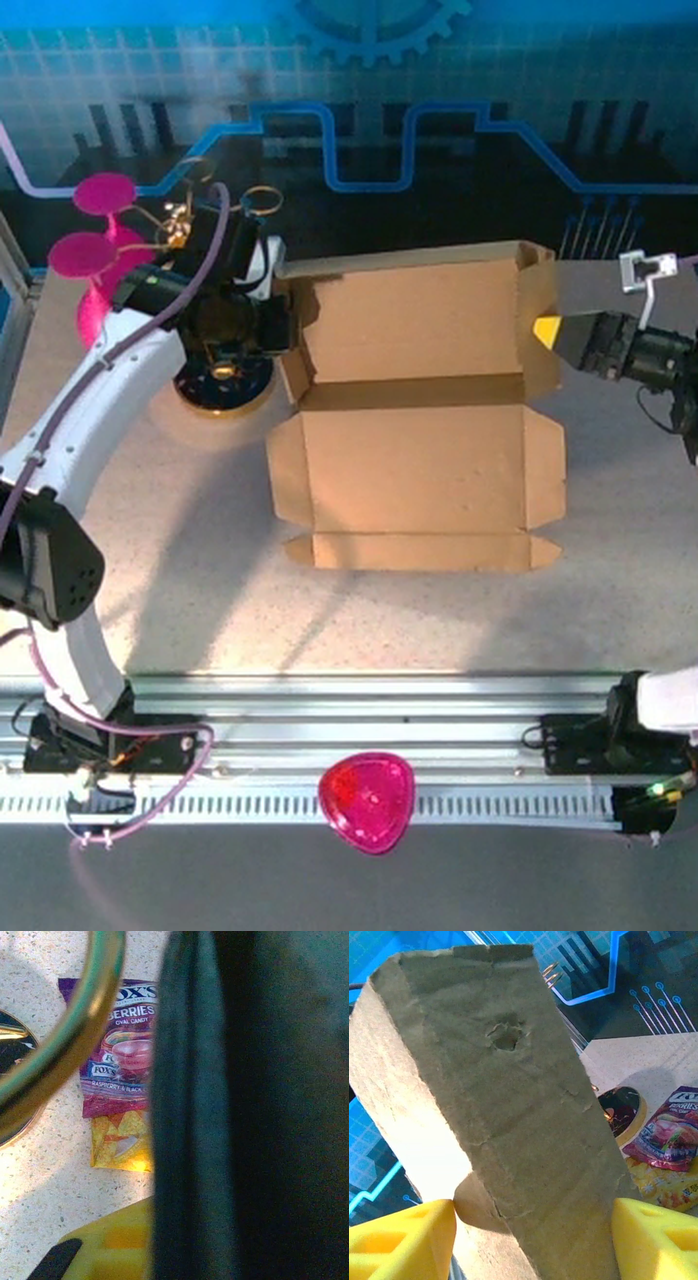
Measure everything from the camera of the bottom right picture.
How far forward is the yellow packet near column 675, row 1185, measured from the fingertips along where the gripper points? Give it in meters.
0.232m

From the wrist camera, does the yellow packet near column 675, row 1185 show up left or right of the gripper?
right

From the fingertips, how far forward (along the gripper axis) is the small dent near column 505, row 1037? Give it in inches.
0.6in

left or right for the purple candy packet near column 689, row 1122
right

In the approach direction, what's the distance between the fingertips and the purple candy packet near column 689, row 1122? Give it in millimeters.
287mm

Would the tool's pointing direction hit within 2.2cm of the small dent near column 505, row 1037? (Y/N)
N

